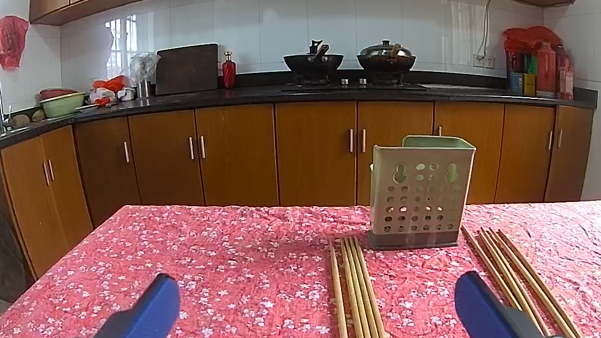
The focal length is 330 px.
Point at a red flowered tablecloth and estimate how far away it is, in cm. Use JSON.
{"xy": [222, 318], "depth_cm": 30.8}
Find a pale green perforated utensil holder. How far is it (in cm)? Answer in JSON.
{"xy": [420, 194], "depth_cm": 41.0}
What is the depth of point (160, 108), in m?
1.44
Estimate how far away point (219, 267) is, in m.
0.40
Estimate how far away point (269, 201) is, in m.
1.62
